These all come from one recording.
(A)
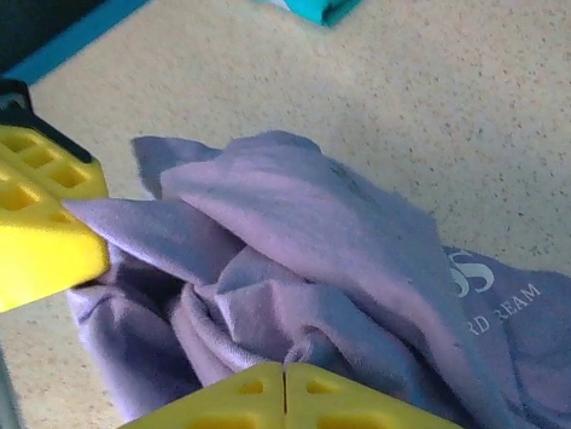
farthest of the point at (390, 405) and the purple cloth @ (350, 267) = the purple cloth @ (350, 267)
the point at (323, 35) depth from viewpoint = 0.48m
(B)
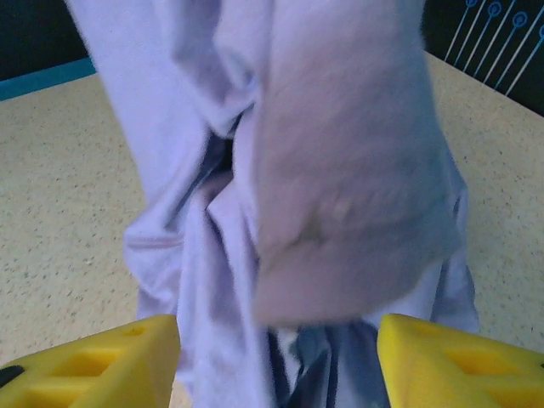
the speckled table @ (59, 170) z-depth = 0.39m
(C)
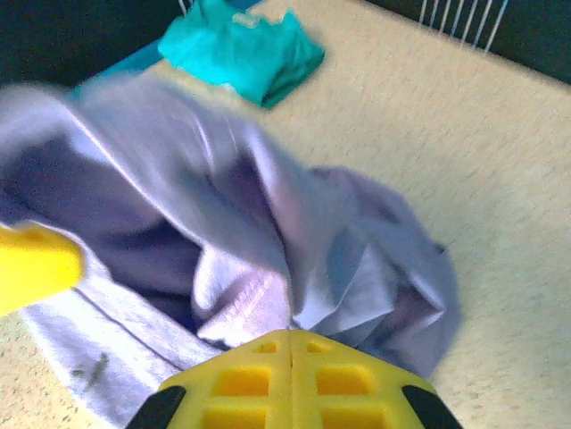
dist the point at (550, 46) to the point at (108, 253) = 0.52m
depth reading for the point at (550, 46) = 0.41m
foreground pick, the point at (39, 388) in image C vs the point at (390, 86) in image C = the point at (39, 388) in image C
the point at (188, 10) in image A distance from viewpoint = 0.57m
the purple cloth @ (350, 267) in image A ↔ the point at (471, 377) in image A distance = 0.04m
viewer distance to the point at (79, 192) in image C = 0.11m
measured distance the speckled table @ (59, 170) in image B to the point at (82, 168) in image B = 0.03m
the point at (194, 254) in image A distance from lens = 0.14m
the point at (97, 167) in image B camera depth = 0.39m
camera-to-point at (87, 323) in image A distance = 0.13m
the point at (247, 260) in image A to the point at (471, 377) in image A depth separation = 0.02m
